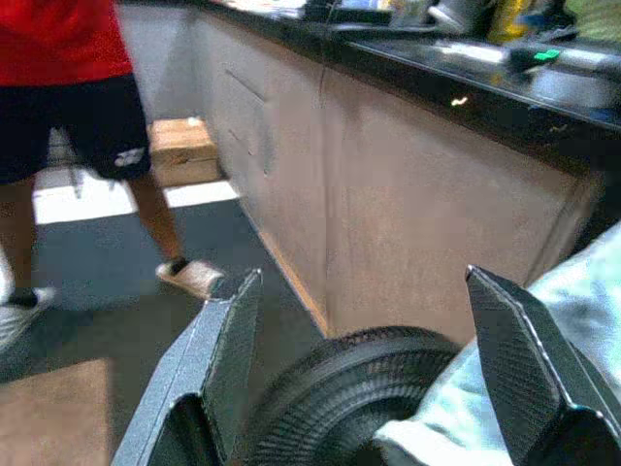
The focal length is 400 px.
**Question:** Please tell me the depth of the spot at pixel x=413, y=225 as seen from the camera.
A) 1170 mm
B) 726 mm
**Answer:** B) 726 mm

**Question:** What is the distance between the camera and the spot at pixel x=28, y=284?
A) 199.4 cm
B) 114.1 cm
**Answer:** B) 114.1 cm

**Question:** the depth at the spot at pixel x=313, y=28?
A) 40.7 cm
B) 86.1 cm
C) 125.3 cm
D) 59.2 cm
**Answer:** B) 86.1 cm

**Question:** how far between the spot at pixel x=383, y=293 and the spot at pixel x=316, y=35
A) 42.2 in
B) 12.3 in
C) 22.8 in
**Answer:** C) 22.8 in

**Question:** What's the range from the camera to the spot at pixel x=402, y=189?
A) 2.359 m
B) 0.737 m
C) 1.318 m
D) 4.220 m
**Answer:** B) 0.737 m

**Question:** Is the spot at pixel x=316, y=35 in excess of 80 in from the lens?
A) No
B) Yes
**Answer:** A) No

